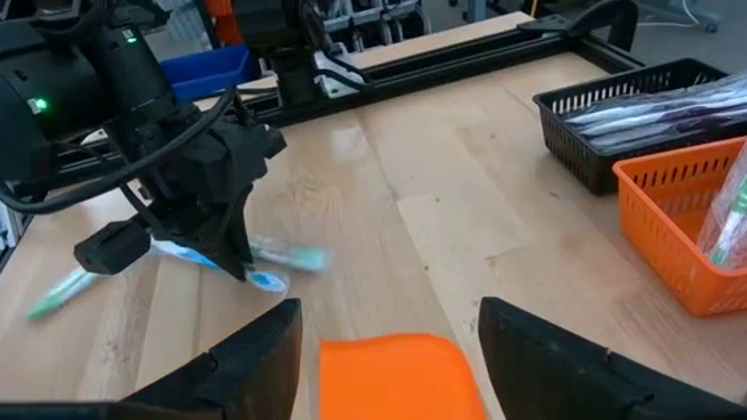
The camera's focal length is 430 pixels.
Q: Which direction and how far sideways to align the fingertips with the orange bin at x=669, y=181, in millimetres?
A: My estimate is 225 mm to the right.
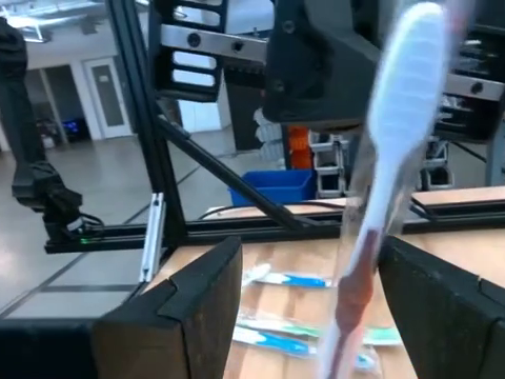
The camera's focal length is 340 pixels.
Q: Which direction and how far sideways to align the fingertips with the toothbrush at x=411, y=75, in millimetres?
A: My estimate is 25 mm to the right.
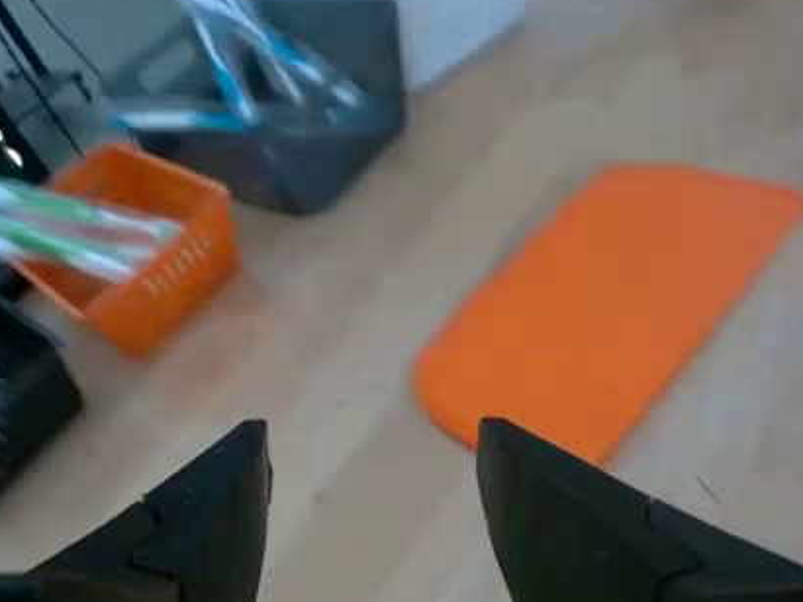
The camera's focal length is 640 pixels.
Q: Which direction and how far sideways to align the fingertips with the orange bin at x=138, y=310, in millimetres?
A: My estimate is 108 mm to the left.
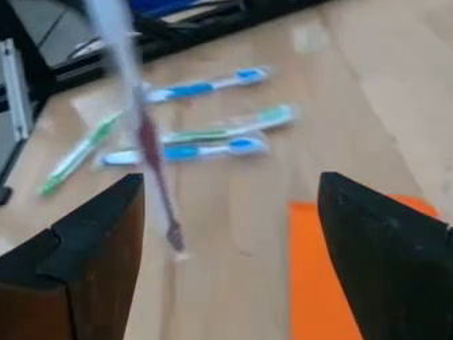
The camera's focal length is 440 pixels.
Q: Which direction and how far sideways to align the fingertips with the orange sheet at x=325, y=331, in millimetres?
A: My estimate is 69 mm to the right.
